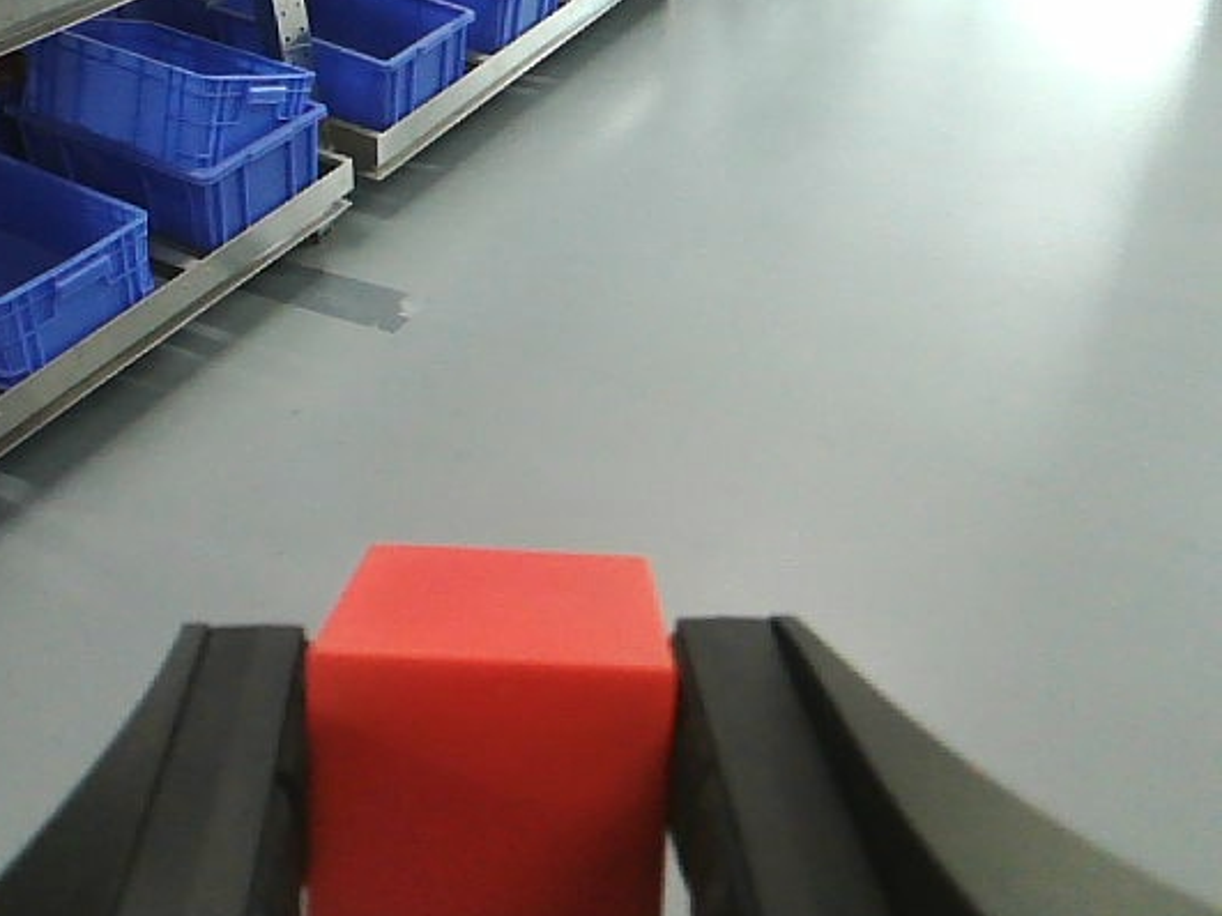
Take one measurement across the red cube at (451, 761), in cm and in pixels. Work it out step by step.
Physical size ≈ 3.3 cm
Opposite edges: (311, 761), (668, 761)
Size in pixels = 668 - 311 = 357 px
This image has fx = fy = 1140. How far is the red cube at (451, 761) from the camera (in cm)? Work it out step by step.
Depth = focal length × physical size / size in pixels = 1140 × 3.3 / 357 = 10.5 cm
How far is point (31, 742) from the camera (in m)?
1.393
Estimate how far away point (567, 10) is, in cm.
295.5
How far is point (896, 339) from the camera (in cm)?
197.4
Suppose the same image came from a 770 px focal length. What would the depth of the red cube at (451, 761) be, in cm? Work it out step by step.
Depth = focal length × physical size / size in pixels = 770 × 3.3 / 357 = 7.1 cm
